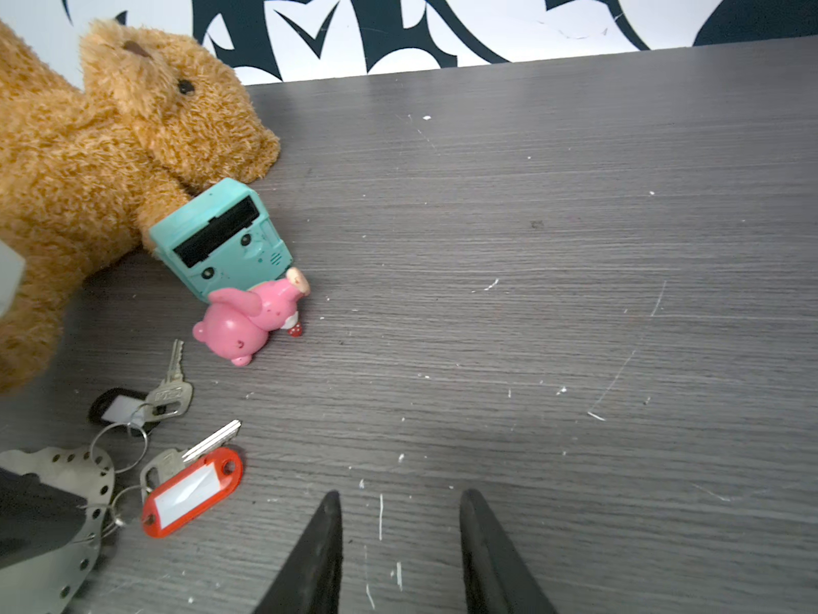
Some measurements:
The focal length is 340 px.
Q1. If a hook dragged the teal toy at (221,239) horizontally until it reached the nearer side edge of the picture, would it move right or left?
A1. left

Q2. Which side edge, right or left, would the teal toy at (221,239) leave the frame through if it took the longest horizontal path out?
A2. right

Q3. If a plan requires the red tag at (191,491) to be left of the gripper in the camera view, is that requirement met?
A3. yes

